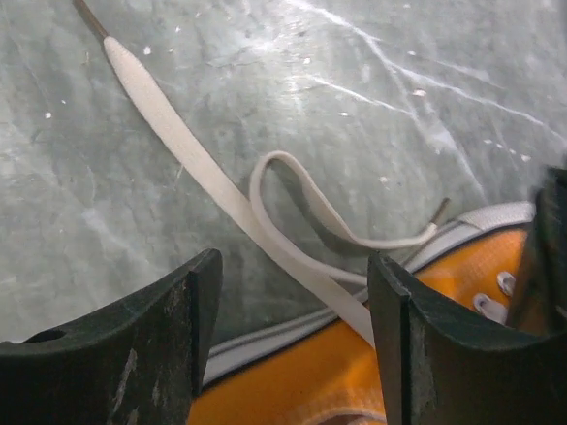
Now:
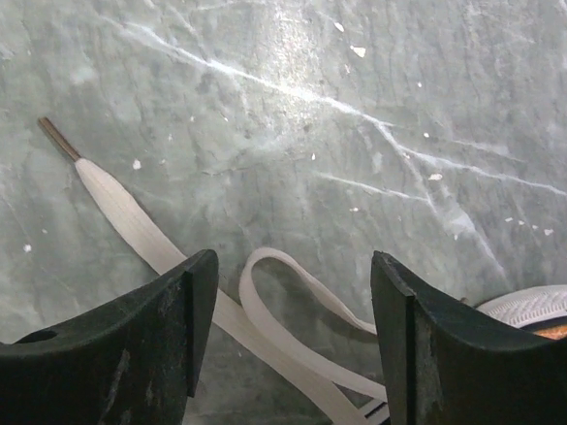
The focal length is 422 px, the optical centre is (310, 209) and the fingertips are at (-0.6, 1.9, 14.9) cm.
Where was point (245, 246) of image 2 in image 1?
[243, 135]
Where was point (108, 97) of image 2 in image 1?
out of view
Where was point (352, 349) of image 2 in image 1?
[338, 245]
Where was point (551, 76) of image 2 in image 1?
[531, 11]
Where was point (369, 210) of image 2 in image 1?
[357, 116]
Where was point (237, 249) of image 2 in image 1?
[236, 137]
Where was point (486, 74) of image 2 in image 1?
[468, 2]
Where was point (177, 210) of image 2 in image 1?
[183, 95]
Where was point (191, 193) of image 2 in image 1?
[195, 82]
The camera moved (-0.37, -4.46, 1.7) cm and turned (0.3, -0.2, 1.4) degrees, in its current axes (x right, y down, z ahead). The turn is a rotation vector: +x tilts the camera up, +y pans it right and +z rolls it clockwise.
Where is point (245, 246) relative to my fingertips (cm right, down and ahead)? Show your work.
Match in image 1: (243, 135)
Lens distortion: small
Corrected for the turn = (243, 135) rotated by (-0.3, 0.2, -1.4) degrees = (243, 139)
Shift in y = 139 − 246 = -107 px
Pixels from centre = 139 − 209 = -70 px
Depth = (focal length × move down − pixels from centre × move ahead) / shift = (422 × (-4.46) − (-70) × 1.7) / (-107) = (-1882.12 − (-119)) / (-107) = -1763.12 / (-107) = 16.5 cm
Right of the camera = (x − centre x) × depth / focal length = (245 − 310) × 16.5 / 422 = -2.5 cm
Down from the camera = (y − centre y) × depth / focal length = (246 − 209) × 16.5 / 422 = 1.4 cm
From the fingertips = (right, down, depth) − fingertips = (-2.5, 1.4, 16.5) − (-0.6, 1.9, 14.9) = (-1.9, -0.5, 1.6) cm
Between the fingers? maybe
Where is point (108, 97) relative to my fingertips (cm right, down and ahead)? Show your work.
Match in image 1: out of view, so can't triangulate
Depth ≈ 14.5 cm
Right of the camera = (x − centre x) × depth / focal length = (108 − 310) × 14.5 / 422 = -6.9 cm
Down from the camera = (y − centre y) × depth / focal length = (97 − 209) × 14.5 / 422 = -3.8 cm
From the fingertips = (right, down, depth) − fingertips = (-6.9, -3.8, 14.5) − (-0.6, 1.9, 14.9) = (-6.3, -5.7, -0.4) cm
Between the fingers? no
